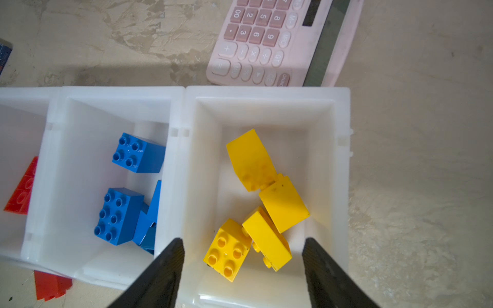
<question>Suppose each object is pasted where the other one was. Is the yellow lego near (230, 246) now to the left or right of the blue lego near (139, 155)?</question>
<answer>left</answer>
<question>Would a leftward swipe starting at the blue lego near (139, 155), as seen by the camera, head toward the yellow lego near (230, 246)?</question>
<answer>no</answer>
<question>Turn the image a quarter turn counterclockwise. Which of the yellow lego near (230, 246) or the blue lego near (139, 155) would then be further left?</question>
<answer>the blue lego</answer>
